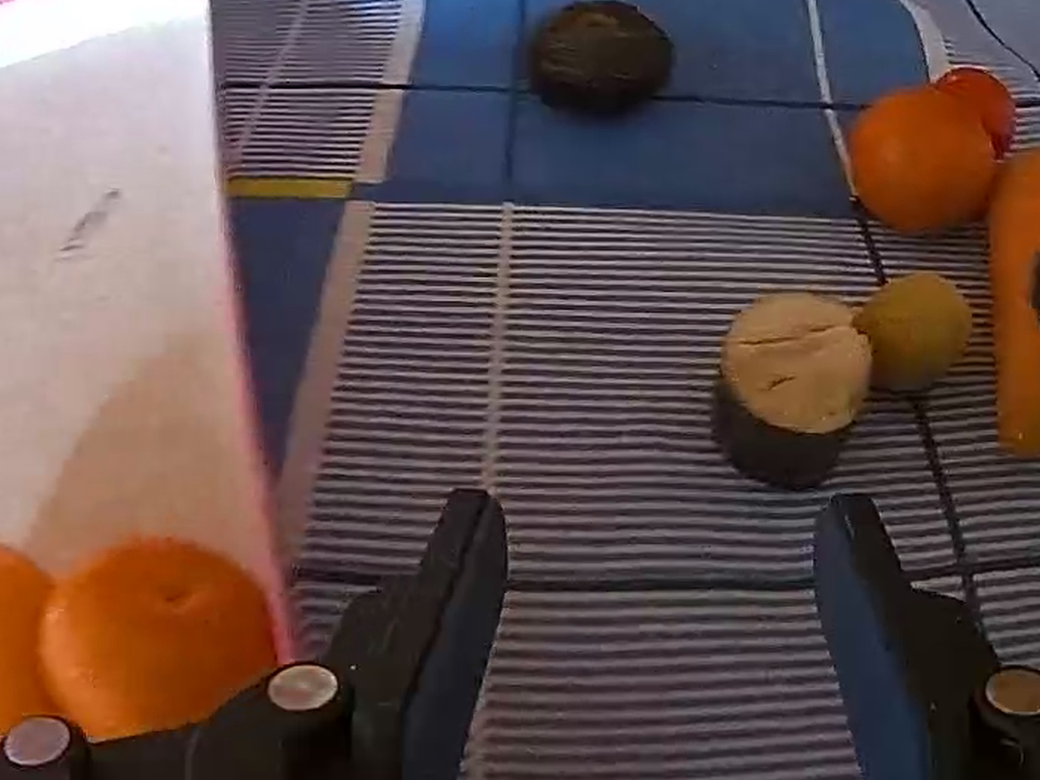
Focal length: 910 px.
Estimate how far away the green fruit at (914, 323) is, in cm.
20.0
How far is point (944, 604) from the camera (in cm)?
9.2
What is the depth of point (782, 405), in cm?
17.0
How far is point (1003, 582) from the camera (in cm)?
16.6
